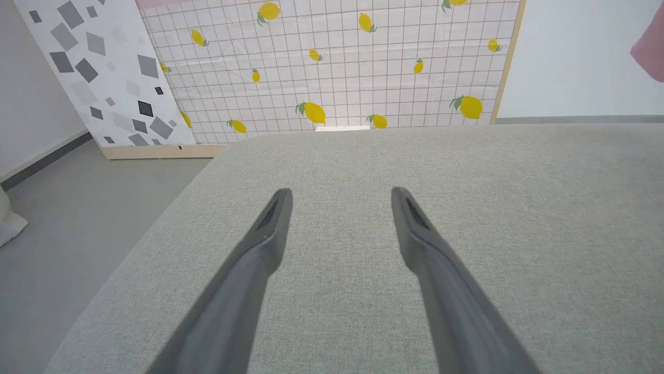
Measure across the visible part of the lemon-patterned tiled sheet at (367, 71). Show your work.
Physical size ≈ 123.2 cm
Edge pixels: (166, 71), (502, 71)
Size in the image = 502 - 166 = 336 px
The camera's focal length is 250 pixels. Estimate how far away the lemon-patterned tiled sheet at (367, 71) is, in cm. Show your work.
Depth = focal length * physical size / size in the image = 250 * 123.2 / 336 = 91.7 cm
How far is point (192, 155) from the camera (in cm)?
120.3
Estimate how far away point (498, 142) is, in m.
0.402
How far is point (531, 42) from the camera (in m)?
0.927
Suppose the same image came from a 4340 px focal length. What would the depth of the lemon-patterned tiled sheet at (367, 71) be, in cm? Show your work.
Depth = focal length * physical size / size in the image = 4340 * 123.2 / 336 = 1591.3 cm
